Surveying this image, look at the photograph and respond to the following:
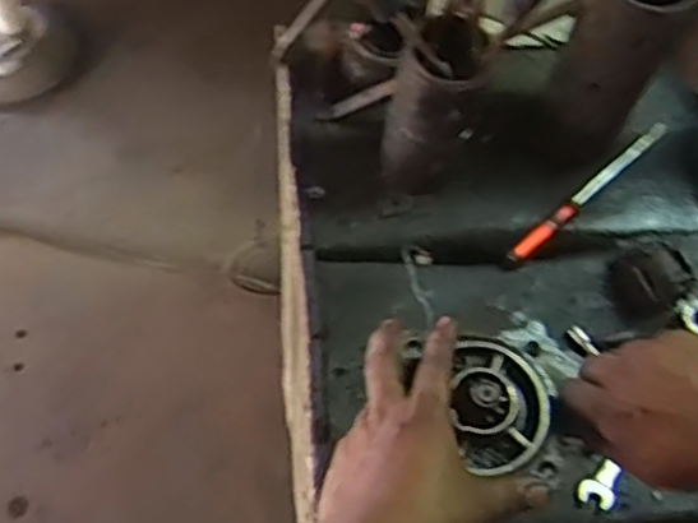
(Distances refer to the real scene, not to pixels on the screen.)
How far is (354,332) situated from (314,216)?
127 mm

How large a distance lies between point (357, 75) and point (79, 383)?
1.03 metres

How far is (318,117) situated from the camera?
88.0 cm

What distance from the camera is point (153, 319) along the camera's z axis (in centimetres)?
165.3

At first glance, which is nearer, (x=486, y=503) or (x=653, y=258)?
(x=486, y=503)

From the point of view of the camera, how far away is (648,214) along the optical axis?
0.85 m

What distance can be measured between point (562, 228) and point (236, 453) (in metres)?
0.92

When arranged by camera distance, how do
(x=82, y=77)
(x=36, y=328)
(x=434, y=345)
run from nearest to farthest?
(x=434, y=345)
(x=36, y=328)
(x=82, y=77)

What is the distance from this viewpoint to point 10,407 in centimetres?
160.9

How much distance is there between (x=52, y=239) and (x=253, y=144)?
1.564 ft

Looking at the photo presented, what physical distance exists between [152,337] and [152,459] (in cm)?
23.5

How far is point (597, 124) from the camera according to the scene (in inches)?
31.12

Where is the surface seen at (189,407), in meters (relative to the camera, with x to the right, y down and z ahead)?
(-0.303, 0.278, 1.596)

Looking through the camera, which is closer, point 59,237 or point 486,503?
point 486,503

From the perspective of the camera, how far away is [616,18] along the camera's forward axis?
70.1 cm

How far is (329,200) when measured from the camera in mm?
830

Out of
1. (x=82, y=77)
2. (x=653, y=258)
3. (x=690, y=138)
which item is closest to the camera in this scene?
(x=653, y=258)

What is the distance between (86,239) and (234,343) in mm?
458

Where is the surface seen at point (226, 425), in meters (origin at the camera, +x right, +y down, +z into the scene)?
(-0.230, 0.308, 1.577)

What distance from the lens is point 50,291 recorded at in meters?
1.69

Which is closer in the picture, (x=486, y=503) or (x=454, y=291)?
(x=486, y=503)

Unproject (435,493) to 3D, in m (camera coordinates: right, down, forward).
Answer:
(0.050, 0.133, 0.476)

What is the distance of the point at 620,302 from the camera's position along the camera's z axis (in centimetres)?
80.6
